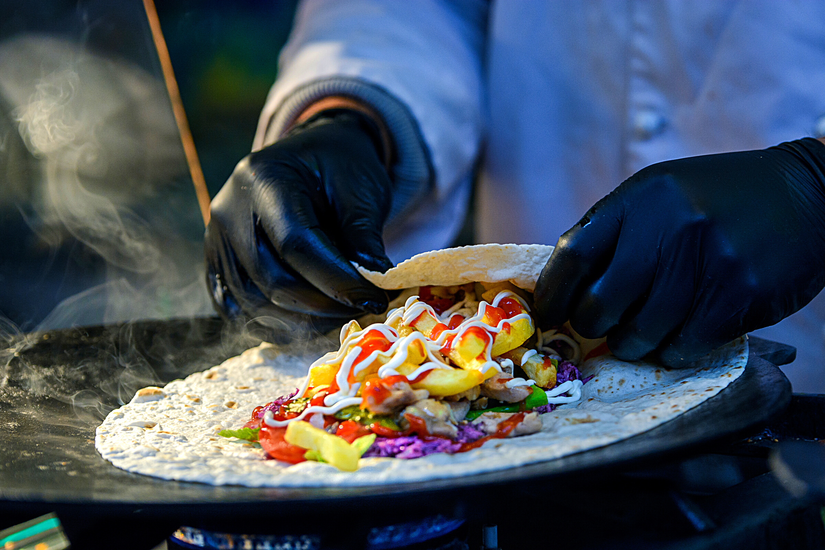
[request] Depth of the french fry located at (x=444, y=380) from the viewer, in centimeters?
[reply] ~31.1 cm.
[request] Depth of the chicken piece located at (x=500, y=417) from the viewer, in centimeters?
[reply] ~31.9 cm.
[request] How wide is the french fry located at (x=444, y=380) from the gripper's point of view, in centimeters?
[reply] ~1.2 cm.
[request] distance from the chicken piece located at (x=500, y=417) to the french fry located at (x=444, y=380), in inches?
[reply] ~1.2 in.
